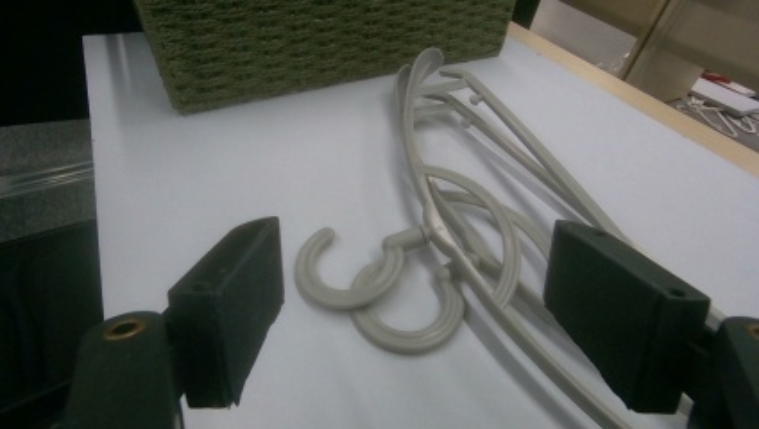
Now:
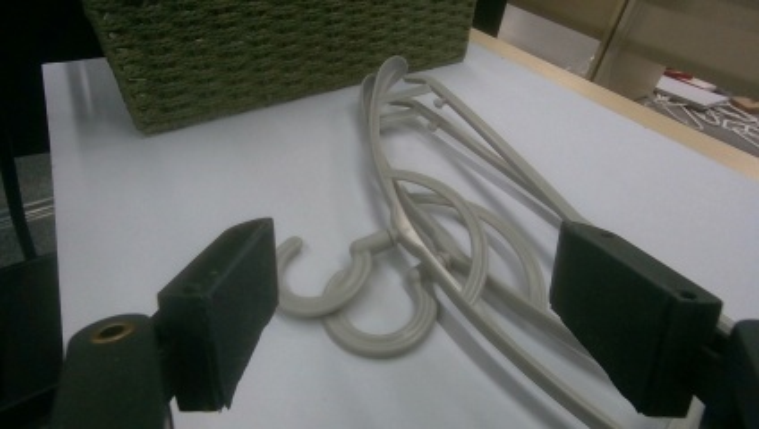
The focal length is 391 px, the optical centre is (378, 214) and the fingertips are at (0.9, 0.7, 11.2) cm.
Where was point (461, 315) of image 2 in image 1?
[489, 317]
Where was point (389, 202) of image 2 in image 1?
[422, 199]
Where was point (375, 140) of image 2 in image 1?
[409, 134]
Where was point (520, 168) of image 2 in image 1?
[555, 173]
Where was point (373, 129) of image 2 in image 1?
[407, 122]
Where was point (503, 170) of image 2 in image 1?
[537, 174]
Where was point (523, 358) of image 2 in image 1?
[547, 360]
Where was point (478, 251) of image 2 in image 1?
[510, 256]
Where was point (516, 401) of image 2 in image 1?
[538, 405]
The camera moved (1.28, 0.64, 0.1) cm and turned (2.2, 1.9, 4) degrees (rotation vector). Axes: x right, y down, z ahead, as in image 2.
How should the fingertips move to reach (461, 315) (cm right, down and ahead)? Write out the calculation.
Match in image 1: (489, 317)
Lens distortion: small
Without the rotation = (489, 317) rotated by (-2.2, -1.9, -4) degrees = (484, 325)
Shift in x = 484 − 461 = 23 px
Pixels from centre = 484 − 378 = 106 px
Depth = (focal length × move right − pixels from centre × move ahead) / shift = (391 × 1.28 − 106 × 0.1) / 23 = (500.48 − 10.6) / 23 = 489.88 / 23 = 21.3 cm
Right of the camera = (x − centre x) × depth / focal length = (461 − 378) × 21.3 / 391 = 4.5 cm
Down from the camera = (y − centre y) × depth / focal length = (315 − 214) × 21.3 / 391 = 5.5 cm
Offset = (right, down, depth) − fingertips = (4.5, 5.5, 21.3) − (0.9, 0.7, 11.2) = (3.6, 4.8, 10.1) cm
Between the fingers? no
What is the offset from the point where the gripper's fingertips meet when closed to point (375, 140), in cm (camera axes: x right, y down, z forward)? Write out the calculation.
Match in image 1: (409, 134)
Lens distortion: small
Without the rotation = (409, 134) rotated by (-2.2, -1.9, -4) degrees = (391, 148)
Shift in x = 391 − 375 = 16 px
Pixels from centre = 391 − 378 = 13 px
Depth = (focal length × move right − pixels from centre × move ahead) / shift = (391 × 1.28 − 13 × 0.1) / 16 = (500.48 − 1.3) / 16 = 499.18 / 16 = 31.2 cm
Right of the camera = (x − centre x) × depth / focal length = (375 − 378) × 31.2 / 391 = -0.2 cm
Down from the camera = (y − centre y) × depth / focal length = (140 − 214) × 31.2 / 391 = -5.9 cm
Offset = (right, down, depth) − fingertips = (-0.2, -5.9, 31.2) − (0.9, 0.7, 11.2) = (-1.1, -6.6, 20.0) cm
Between the fingers? no
